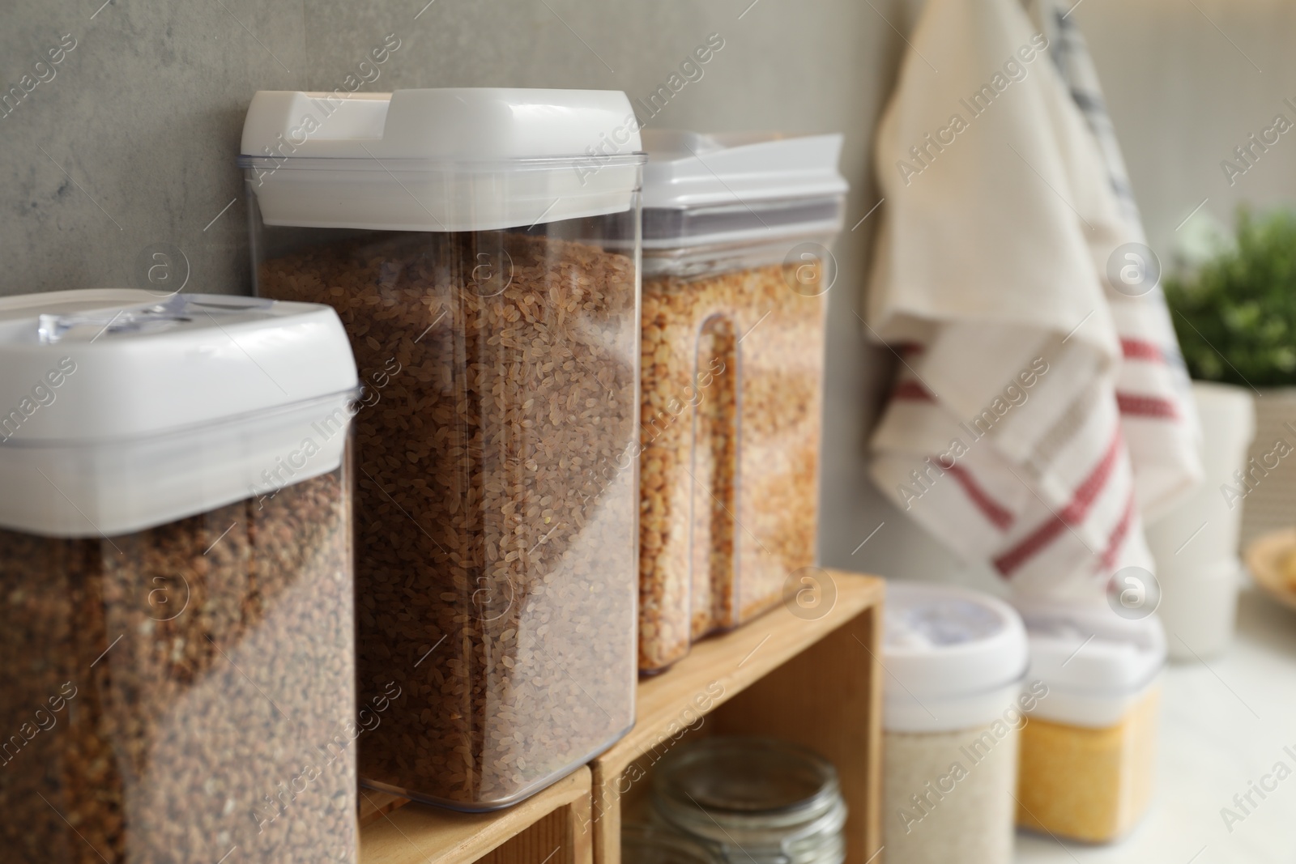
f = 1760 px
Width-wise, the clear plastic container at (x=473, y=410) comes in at nine centimetres.
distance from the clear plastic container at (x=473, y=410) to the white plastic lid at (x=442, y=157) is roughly eight centimetres
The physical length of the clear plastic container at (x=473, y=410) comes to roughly twenty-three centimetres.
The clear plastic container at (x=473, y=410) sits fifty-five centimetres from the camera.
